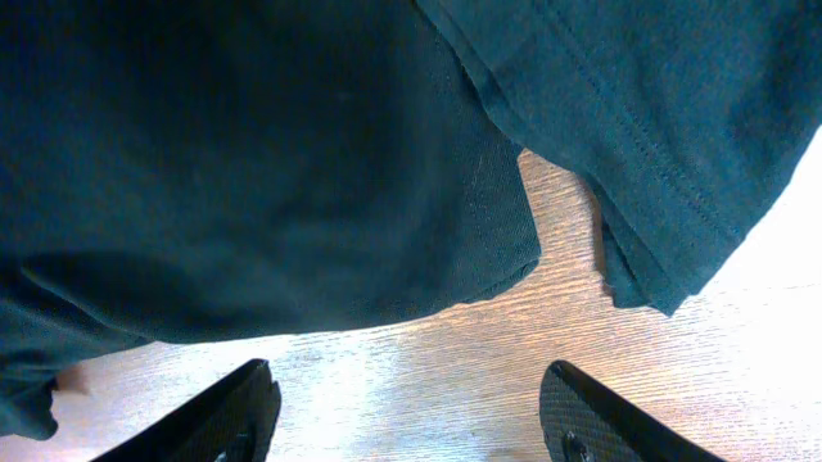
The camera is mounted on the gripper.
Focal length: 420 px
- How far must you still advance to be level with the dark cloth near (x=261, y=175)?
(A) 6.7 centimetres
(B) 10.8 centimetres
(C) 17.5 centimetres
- (B) 10.8 centimetres
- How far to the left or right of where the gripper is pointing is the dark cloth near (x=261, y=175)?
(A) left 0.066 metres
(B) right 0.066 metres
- (A) left 0.066 metres
